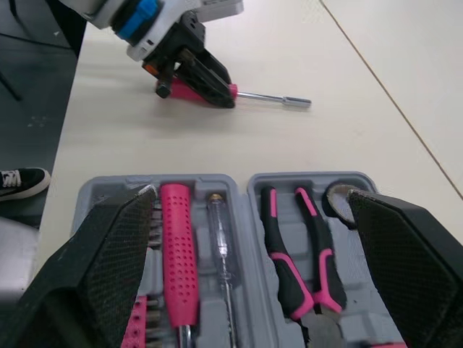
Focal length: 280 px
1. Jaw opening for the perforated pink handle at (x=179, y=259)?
Around 21 mm.
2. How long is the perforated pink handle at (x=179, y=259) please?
Around 99 mm.
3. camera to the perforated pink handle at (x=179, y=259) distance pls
Around 189 mm.
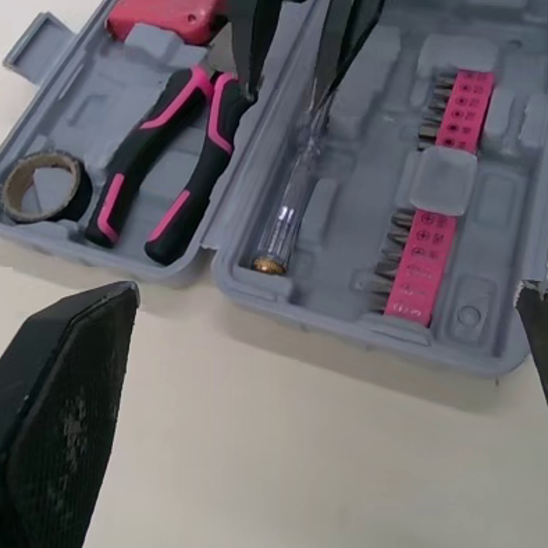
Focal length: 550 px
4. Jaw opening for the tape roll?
Around 42 mm.
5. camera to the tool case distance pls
Around 262 mm.
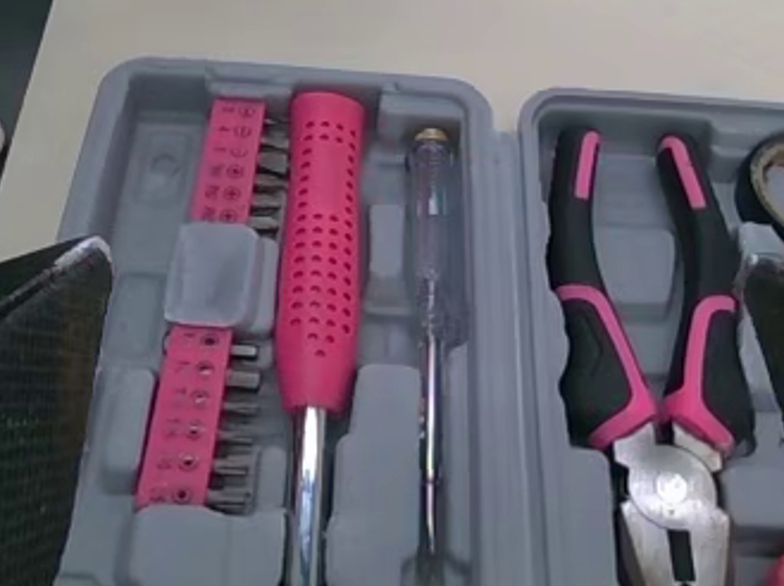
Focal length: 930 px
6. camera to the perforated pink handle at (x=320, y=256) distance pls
Around 249 mm.
